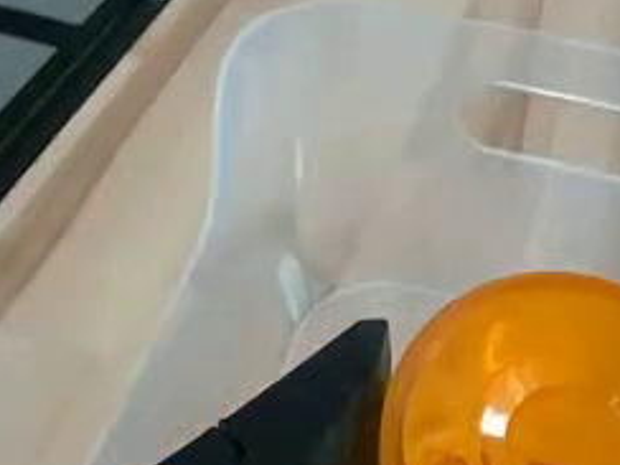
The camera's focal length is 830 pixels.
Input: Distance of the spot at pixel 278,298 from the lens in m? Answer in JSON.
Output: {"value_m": 0.220}
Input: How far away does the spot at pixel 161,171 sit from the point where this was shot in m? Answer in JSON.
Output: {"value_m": 0.252}
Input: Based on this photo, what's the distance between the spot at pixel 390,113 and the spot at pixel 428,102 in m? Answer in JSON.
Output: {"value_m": 0.010}
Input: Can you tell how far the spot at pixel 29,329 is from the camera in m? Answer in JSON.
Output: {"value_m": 0.222}
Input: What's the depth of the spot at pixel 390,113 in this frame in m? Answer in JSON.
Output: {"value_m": 0.185}
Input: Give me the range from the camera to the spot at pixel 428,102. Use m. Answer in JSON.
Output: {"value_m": 0.180}
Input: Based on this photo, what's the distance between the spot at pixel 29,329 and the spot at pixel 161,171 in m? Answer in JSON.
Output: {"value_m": 0.058}
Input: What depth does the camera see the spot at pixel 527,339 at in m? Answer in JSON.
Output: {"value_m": 0.086}
